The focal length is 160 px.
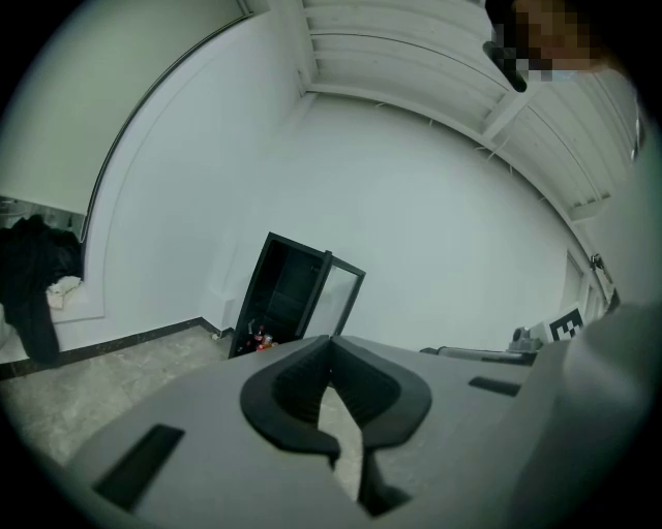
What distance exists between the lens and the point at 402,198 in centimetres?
113.2

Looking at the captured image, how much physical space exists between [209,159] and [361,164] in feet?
3.773

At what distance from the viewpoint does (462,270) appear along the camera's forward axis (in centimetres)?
105.5

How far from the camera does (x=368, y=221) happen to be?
1.158 m

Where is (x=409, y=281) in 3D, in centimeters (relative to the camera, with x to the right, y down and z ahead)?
(60.8, 13.7, 110.1)

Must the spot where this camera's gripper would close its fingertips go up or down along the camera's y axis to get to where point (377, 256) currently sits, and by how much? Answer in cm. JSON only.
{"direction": "up", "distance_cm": 10.4}

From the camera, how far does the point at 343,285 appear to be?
3.777ft

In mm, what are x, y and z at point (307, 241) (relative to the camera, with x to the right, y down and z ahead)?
(-163, -174, 1203)

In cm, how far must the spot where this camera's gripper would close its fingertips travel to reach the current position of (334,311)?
108.8

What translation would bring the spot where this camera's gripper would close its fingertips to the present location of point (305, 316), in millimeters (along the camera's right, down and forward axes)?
(-124, 217, 654)

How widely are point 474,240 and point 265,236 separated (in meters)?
1.793

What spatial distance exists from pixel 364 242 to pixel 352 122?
47.70 inches

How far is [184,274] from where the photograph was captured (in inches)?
36.35

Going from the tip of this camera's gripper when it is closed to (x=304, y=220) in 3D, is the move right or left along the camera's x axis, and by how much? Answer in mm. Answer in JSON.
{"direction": "left", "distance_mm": 199}

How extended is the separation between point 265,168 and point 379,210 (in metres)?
1.069

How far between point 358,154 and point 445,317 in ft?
5.091

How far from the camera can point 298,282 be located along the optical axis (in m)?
1.120

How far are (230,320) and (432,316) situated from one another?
5.686 feet

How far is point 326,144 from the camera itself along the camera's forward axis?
1.216 meters

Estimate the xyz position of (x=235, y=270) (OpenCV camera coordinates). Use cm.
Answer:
(-80.6, 5.8, 123.4)

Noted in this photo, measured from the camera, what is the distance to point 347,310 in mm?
999

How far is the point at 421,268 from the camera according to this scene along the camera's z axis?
1.094 meters
